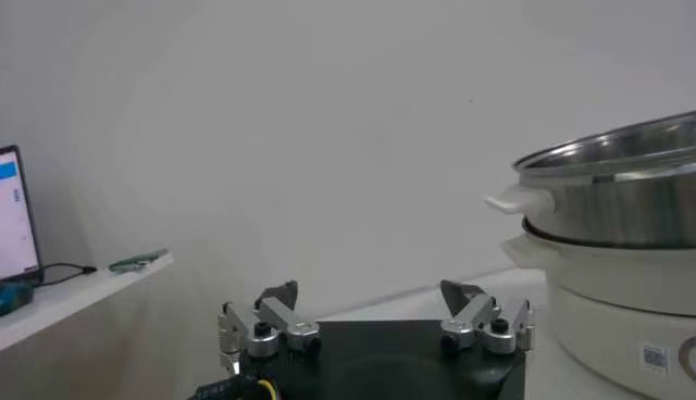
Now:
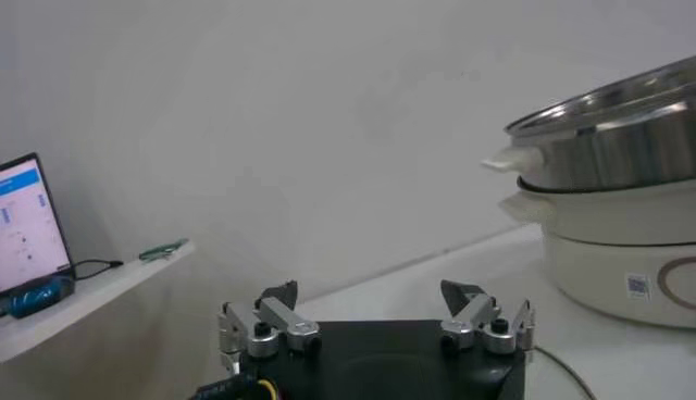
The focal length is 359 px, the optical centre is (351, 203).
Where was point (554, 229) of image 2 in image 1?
[560, 281]
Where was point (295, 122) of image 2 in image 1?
[292, 137]
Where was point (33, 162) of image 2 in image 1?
[12, 155]
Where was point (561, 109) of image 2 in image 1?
[574, 148]
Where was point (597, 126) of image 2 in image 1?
[616, 176]
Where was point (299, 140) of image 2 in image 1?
[295, 157]
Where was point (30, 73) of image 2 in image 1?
[22, 64]
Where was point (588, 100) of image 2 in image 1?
[603, 141]
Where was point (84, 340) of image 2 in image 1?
[46, 349]
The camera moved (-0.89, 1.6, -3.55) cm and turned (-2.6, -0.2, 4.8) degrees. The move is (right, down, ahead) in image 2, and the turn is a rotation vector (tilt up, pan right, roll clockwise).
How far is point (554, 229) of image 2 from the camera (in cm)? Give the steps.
Match in image 1: (560, 281)
Lens distortion: small
Without the rotation = (560, 281) rotated by (2.6, 0.2, -4.8) degrees = (565, 247)
Disparity in y = 247 − 229 = 18 px
Pixels from centre = 247 − 203 = 44 px
Depth = (focal length × move down − pixels from centre × move ahead) ÷ disparity = (359 × 1.6 − 44 × (-3.55)) ÷ 18 = (574.4 − (-156.2)) ÷ 18 = 730.6 ÷ 18 = 40.6 cm
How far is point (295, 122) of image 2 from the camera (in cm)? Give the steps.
Match in image 1: (292, 137)
Lens distortion: small
Without the rotation = (292, 137) rotated by (2.6, 0.2, -4.8) degrees = (287, 125)
Disparity in x = 287 − 295 = -8 px, too small to triangulate
Depth by eye ≈ 69.2 cm
